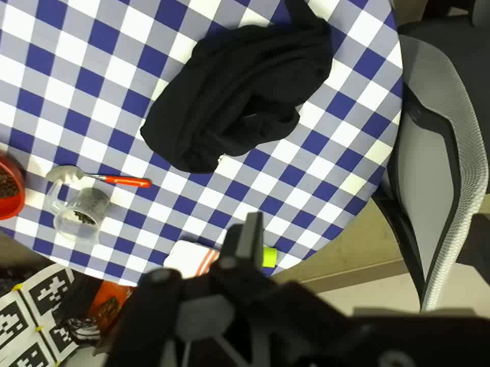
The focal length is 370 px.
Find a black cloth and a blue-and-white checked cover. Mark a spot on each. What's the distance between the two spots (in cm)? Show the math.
Black cloth: at (255, 69), depth: about 54.6 cm
Blue-and-white checked cover: at (74, 60), depth: about 62.4 cm
Offset in the image plane: about 31.2 cm
Depth offset = 62.4 - 54.6 = 7.8 cm
Distance = sqrt(offset in the image plane^2 + depth offset^2) = sqrt(31.2^2 + 7.8^2) = 32.2 cm
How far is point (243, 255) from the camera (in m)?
0.124
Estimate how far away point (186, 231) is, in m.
0.839
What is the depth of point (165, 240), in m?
0.850
